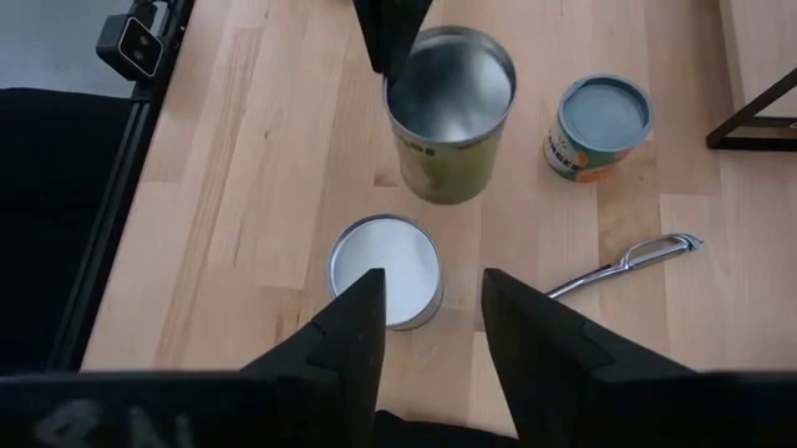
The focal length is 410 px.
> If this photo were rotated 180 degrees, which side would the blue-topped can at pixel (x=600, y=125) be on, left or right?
left
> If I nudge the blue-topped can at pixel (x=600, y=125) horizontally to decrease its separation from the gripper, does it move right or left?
left
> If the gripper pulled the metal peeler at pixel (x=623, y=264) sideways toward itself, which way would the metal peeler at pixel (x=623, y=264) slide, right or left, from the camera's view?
left
